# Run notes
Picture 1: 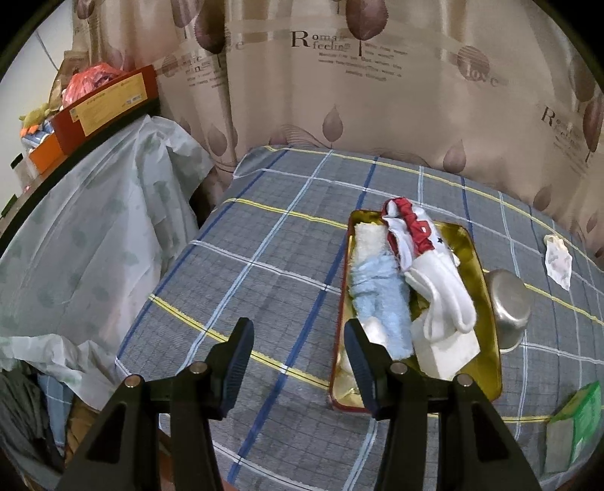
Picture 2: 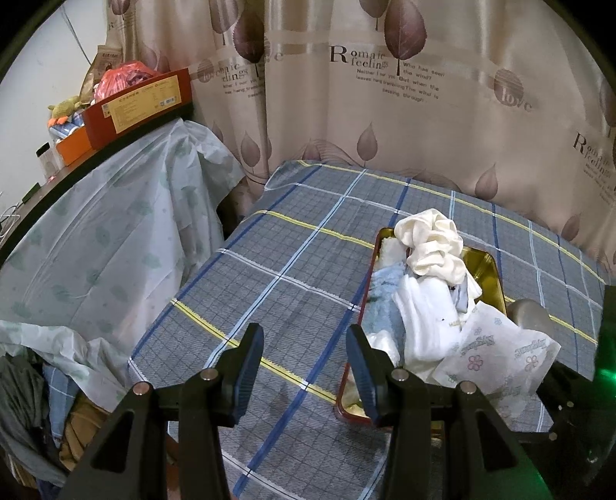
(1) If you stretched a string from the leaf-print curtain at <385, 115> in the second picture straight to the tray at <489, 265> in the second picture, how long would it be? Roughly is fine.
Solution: approx. 35 cm
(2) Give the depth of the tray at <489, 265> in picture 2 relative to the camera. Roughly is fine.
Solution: approx. 25 cm
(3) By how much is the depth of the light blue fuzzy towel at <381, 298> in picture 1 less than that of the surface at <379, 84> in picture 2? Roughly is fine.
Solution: 13 cm
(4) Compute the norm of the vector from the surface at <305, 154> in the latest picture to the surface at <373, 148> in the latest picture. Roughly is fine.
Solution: approx. 17 cm
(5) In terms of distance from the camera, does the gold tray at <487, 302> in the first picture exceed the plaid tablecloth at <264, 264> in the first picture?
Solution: nope
